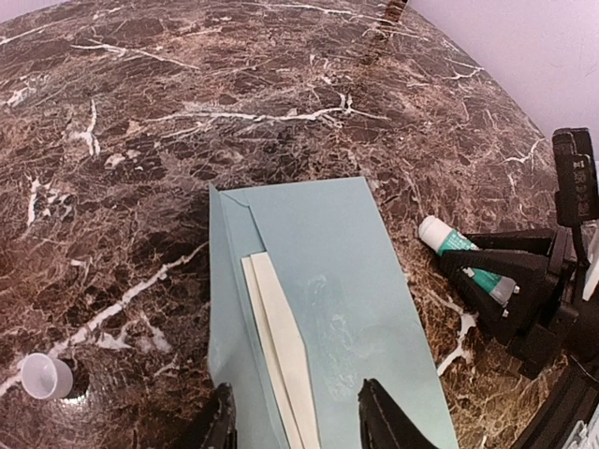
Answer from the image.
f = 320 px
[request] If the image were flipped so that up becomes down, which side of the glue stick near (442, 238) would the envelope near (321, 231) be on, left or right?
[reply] left
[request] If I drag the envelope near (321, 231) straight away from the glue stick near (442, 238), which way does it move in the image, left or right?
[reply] left
